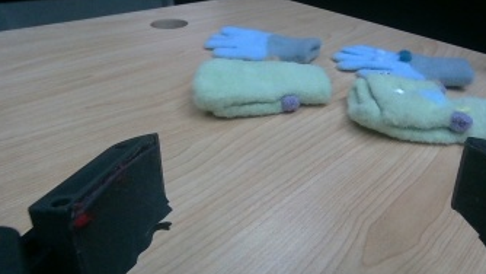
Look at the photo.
If y coordinates were measured upward from the bottom edge of the photo, which of the glove @ (239,42) or the green mitten @ (242,88) would have the smaller y? Answer: The green mitten
Consider two claims. First: the green mitten @ (242,88) is farther from the lens than the glove @ (239,42). Second: the glove @ (239,42) is farther from the lens than the green mitten @ (242,88). Which one is correct, the first claim or the second claim? Answer: The second claim
Using top-left origin pixel coordinates, which of the glove @ (239,42) or the green mitten @ (242,88) has the maximum vertical coordinate? Answer: The green mitten
